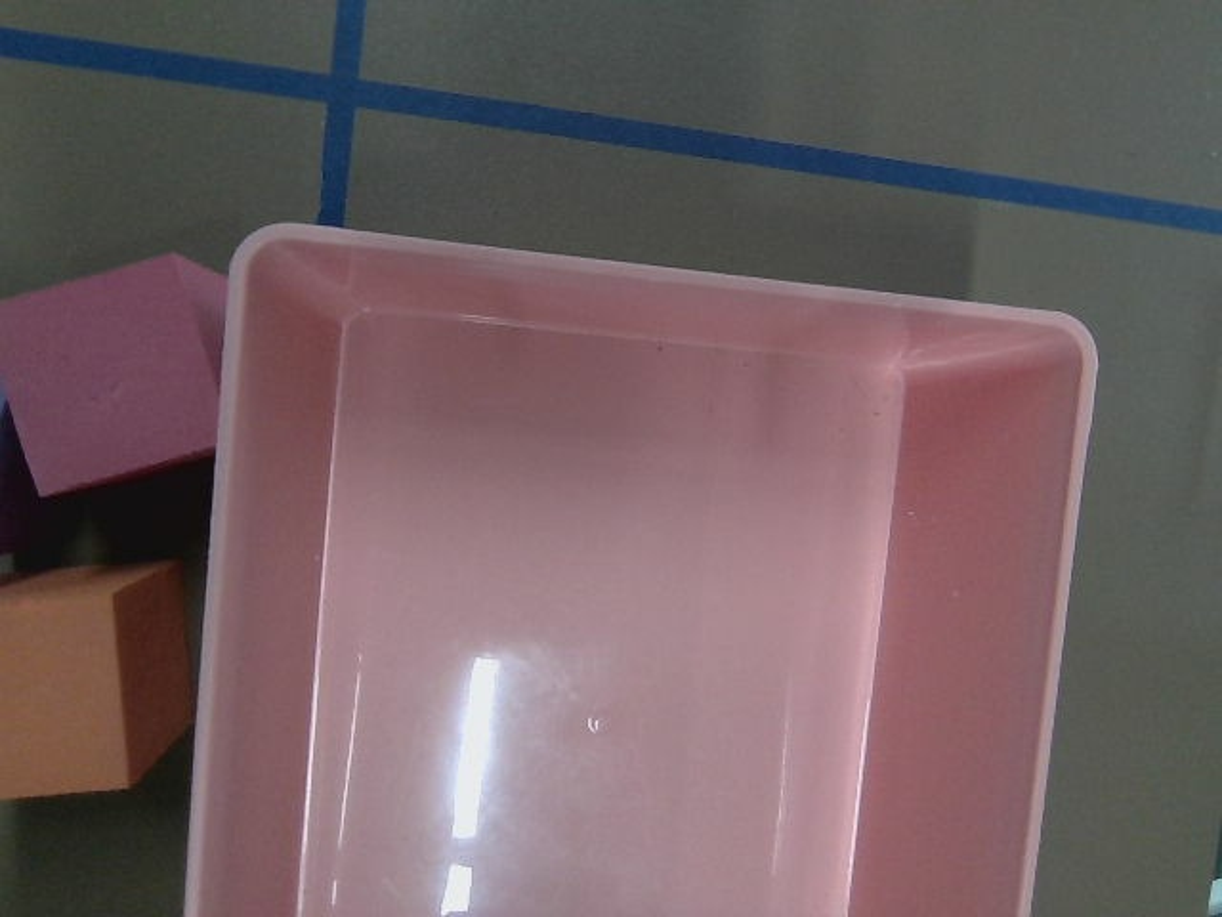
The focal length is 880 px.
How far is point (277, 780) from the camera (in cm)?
30.4
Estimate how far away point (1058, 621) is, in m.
0.27
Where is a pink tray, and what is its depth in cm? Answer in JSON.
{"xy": [638, 587], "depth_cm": 35.1}
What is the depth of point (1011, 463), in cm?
29.5
